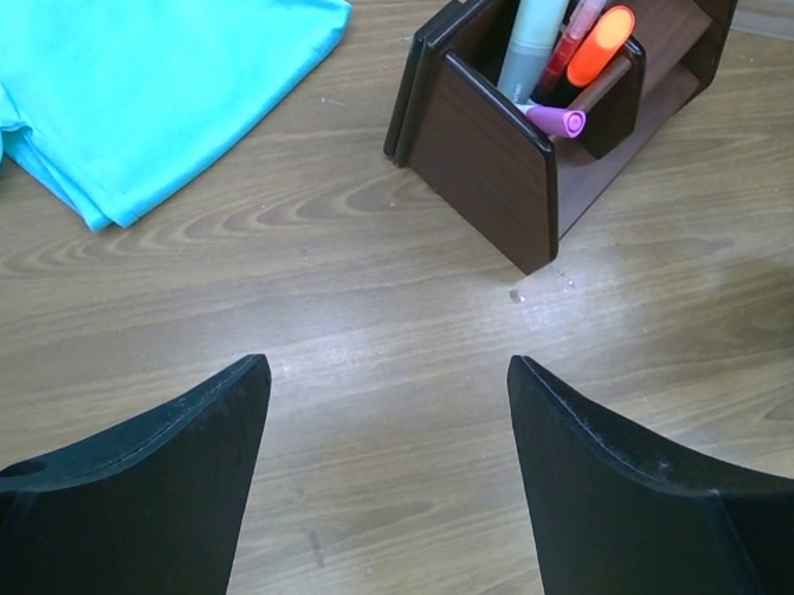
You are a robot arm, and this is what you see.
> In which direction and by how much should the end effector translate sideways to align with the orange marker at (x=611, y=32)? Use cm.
10.1 to the right
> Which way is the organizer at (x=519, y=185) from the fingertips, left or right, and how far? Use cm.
6.7 to the right
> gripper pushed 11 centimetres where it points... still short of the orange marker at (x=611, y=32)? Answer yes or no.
yes
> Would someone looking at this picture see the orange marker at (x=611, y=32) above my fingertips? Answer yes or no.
yes
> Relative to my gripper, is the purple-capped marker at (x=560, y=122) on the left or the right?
right
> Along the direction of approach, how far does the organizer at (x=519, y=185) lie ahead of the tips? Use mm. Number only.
159
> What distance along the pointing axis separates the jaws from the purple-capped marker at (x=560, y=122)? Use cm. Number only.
14.0
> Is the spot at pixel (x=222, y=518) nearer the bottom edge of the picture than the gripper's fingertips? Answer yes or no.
yes
